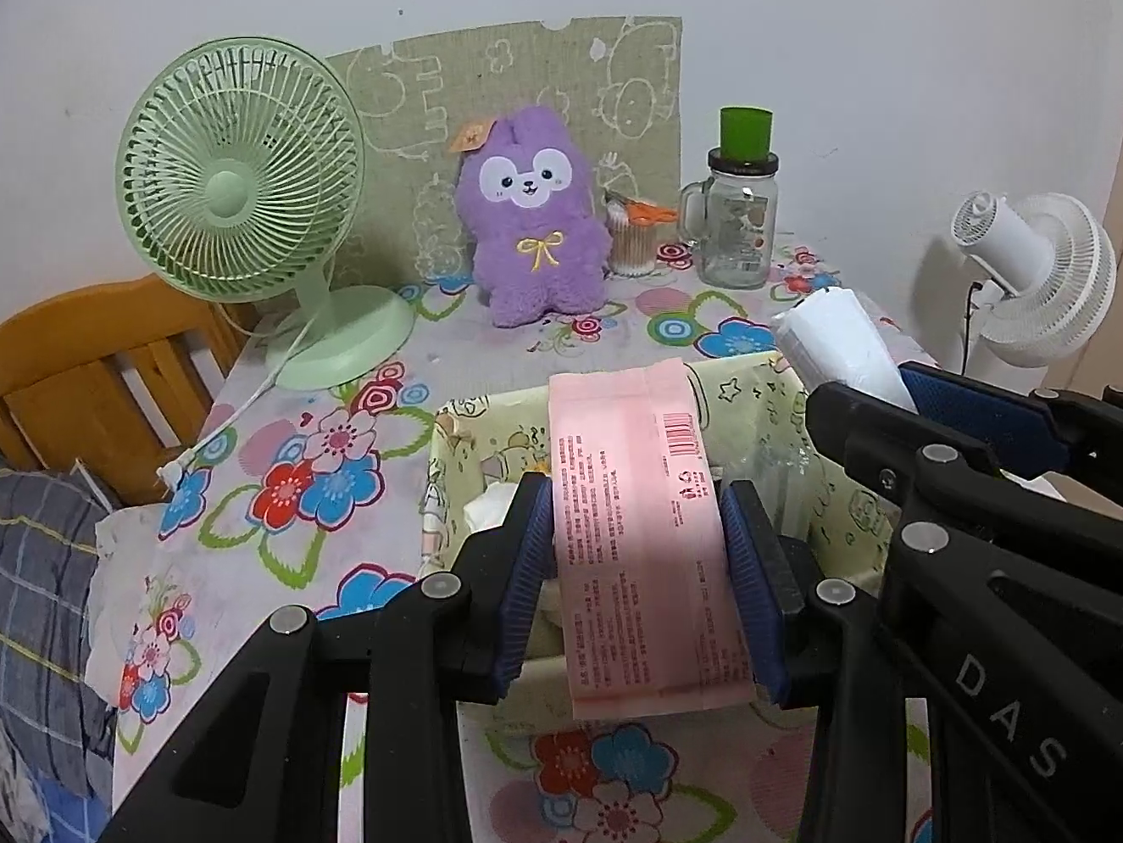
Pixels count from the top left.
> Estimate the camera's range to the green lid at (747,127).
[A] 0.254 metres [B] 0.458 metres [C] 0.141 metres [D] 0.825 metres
[B]
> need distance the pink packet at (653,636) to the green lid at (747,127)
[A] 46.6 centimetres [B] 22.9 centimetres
[A]
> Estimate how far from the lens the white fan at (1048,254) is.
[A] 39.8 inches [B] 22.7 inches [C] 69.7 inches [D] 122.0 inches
[B]
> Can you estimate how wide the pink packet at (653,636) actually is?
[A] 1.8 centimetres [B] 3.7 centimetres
[B]
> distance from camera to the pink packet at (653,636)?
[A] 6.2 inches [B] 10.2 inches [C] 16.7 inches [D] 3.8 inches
[D]
